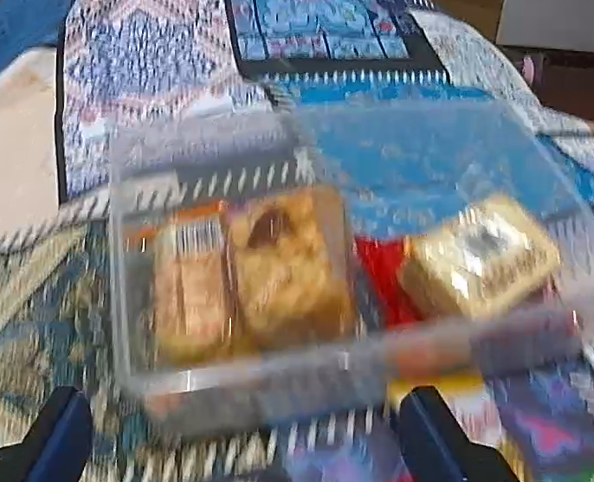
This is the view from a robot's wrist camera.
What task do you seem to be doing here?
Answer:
I seem to be putting packaged items into a clear container or taking them out.
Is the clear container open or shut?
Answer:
It is open at the top, with no lid on it.
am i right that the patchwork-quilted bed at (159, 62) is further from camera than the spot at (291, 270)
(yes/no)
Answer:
Yes.
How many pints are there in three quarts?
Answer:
Six pints
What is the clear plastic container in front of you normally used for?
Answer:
Storing or carrying things
